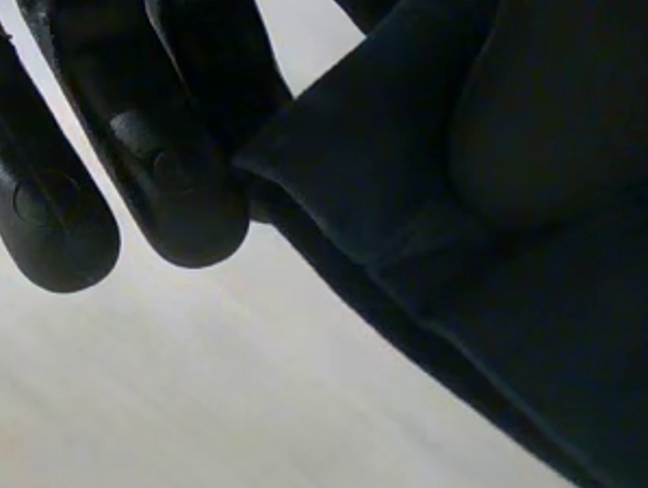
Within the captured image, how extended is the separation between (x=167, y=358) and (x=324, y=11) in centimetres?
29.1

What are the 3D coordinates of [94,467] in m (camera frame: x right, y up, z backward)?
(-0.149, -0.145, -0.542)

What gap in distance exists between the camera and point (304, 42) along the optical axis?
0.651m

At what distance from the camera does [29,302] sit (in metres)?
0.600

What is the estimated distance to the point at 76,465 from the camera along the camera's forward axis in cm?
54.5

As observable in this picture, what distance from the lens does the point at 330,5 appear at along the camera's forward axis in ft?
2.169

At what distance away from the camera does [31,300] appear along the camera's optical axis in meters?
0.600

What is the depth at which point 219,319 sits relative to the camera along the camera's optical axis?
0.569 m

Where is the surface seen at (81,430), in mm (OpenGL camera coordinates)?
(-161, -124, -554)

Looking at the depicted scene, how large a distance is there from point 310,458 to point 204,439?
70 mm

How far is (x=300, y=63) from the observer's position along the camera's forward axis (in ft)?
2.116

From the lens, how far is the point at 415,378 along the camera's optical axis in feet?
1.738

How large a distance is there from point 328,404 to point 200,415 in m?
0.084

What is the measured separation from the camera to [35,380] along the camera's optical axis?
1.885ft

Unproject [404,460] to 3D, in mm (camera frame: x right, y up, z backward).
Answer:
(48, -131, -511)
